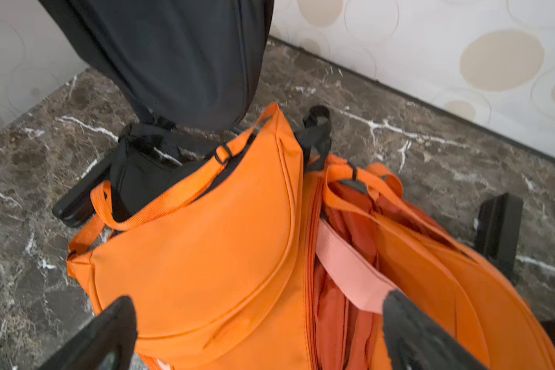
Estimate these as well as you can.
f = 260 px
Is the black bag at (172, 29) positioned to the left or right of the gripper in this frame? left
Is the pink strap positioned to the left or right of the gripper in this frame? right
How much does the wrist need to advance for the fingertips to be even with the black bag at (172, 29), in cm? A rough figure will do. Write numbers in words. nineteen centimetres
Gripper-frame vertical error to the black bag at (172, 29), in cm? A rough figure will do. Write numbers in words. eight centimetres up
